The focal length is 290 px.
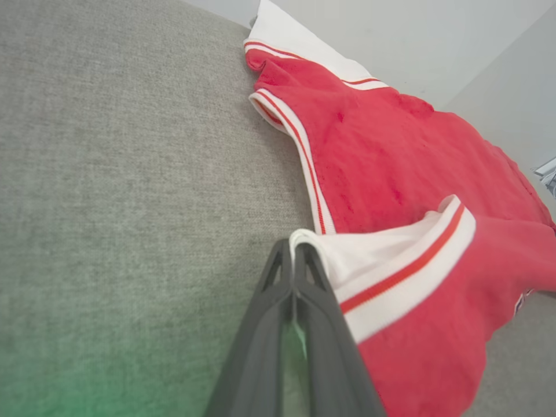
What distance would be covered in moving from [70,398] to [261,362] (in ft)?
0.18

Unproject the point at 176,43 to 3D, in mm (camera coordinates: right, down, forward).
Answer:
(-62, -101, 171)

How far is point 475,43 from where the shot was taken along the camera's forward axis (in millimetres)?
530

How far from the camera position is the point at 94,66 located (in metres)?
0.14

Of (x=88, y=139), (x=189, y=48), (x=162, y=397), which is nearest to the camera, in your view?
(x=162, y=397)

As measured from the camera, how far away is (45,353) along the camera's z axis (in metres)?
0.08

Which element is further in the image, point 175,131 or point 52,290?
point 175,131

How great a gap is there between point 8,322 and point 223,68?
0.517 feet

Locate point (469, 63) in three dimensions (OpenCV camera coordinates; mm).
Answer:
(418, -318, 573)

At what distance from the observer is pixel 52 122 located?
0.367ft

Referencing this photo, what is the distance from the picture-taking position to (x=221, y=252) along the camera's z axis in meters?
0.11

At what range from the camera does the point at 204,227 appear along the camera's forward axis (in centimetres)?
11.3

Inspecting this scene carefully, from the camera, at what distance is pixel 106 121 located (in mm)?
121

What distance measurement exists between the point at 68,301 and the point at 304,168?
10.3cm

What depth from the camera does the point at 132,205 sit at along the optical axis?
10.7 cm

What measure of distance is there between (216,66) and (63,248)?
13.2 centimetres

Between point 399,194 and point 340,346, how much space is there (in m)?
0.13

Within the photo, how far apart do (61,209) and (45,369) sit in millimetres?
48

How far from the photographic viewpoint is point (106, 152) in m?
0.11

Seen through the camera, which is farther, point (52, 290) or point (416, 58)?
point (416, 58)

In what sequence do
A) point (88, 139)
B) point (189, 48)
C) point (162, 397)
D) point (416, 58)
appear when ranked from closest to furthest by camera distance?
point (162, 397) → point (88, 139) → point (189, 48) → point (416, 58)

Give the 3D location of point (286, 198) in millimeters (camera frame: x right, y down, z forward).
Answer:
(4, -5, 136)

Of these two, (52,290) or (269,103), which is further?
(269,103)
